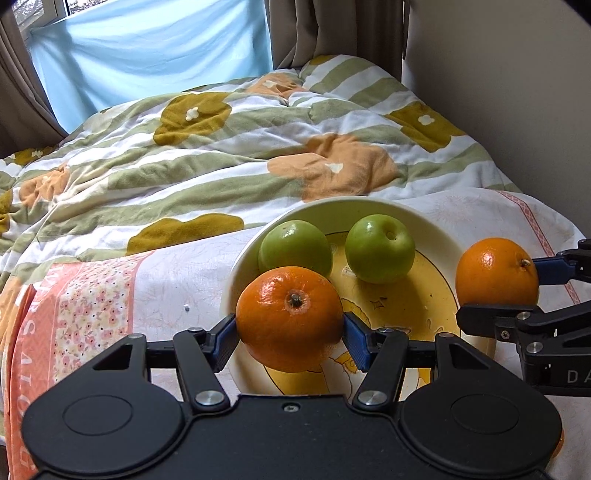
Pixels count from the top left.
- What depth would a depth sensor at the camera report for point column 406, row 281? Answer in a sentence.
- As far as I can tell, point column 406, row 281 is 213 millimeters from the camera.
- Checking: how far is point column 211, row 176 from point column 302, row 462? Answer in a sentence.
- The real-world distance between point column 211, row 176 and point column 302, row 462 is approximately 603 millimeters.
- Point column 178, row 201 or point column 302, row 462: which one is farther away from the camera? Answer in a sentence.
- Of point column 178, row 201 and point column 302, row 462, the more remote from the camera is point column 178, row 201.
